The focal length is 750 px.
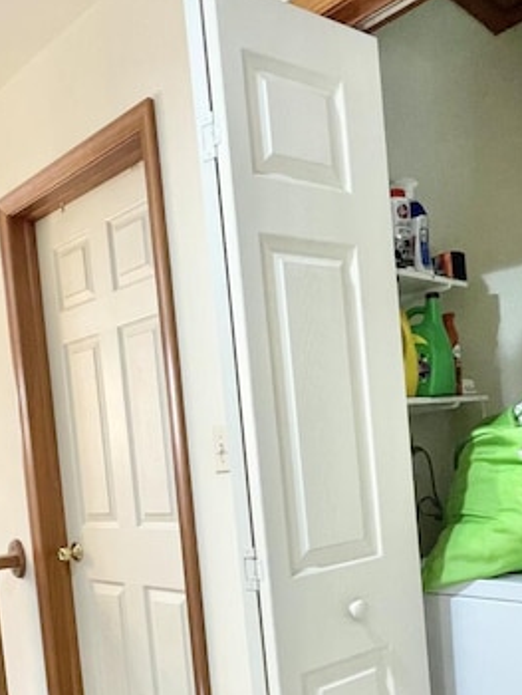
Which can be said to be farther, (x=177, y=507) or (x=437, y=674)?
(x=177, y=507)

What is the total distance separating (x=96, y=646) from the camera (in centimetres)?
248

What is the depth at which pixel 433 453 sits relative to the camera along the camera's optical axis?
200 cm

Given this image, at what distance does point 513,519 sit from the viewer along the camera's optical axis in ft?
4.82

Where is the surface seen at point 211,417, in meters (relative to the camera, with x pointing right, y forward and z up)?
(-0.12, 1.89, -0.19)

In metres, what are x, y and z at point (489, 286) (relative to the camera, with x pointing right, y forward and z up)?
(0.70, 2.28, 0.17)

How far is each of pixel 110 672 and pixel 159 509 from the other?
0.67 m

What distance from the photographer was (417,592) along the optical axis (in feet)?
4.71

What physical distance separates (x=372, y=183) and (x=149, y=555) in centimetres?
133

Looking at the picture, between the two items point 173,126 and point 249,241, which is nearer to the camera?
point 249,241

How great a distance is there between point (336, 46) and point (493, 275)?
1.00 meters

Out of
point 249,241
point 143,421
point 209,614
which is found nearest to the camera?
point 249,241

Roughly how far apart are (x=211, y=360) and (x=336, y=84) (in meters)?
0.70

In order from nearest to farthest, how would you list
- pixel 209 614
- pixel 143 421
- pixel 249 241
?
pixel 249 241 < pixel 209 614 < pixel 143 421

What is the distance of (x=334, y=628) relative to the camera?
50.8 inches

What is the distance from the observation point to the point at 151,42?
209cm

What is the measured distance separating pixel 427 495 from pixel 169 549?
79 centimetres

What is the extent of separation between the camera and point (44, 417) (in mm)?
2594

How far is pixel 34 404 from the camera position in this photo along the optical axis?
8.46 feet

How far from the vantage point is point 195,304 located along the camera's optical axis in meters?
1.94

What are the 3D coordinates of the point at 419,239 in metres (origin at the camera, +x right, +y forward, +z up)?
(0.39, 1.87, 0.25)

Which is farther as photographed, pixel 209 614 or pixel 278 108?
pixel 209 614

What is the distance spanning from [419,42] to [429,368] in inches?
38.5
